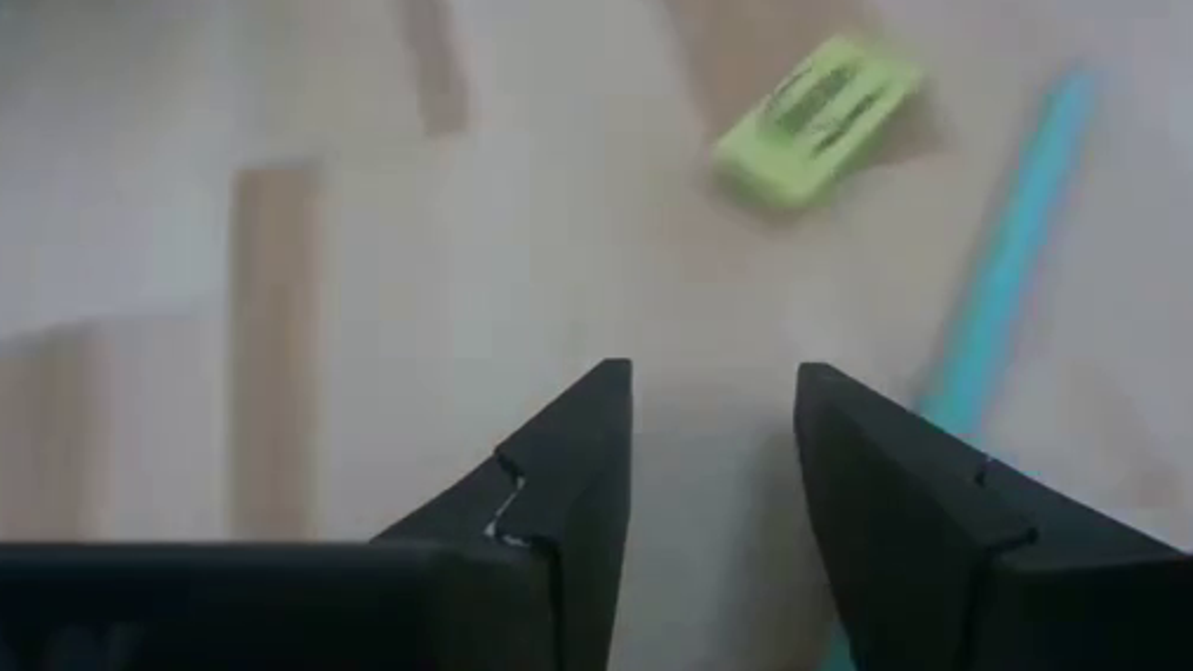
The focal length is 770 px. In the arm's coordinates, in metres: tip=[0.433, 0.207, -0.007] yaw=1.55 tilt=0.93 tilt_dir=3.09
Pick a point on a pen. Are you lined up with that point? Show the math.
Pen: at (1005, 243)
Where the gripper would land if lowered vertically: (711, 412)
Offset right in the picture ≈ 0.054 m
Offset up in the picture ≈ 0.032 m
Picture right, in the arm's axes = (cos(yaw), sin(yaw)) = (cos(1.55), sin(1.55)) = (0.021, 1.000)
Picture up, in the arm's axes = (-sin(yaw), cos(yaw)) = (-1.000, 0.021)
Move = offset right * picture right + offset up * picture up = 0.054 * (0.021, 1.000) + 0.032 * (-1.000, 0.021) = (-0.031, 0.055) m
Target = tip + move = (0.433, 0.207) + (-0.031, 0.055) = (0.402, 0.262) m
Distance to move = sqrt((-0.031)^2 + 0.055^2) = 0.063 m
Lined up (within 0.02 m)? 0.063 >= 0.02, so no
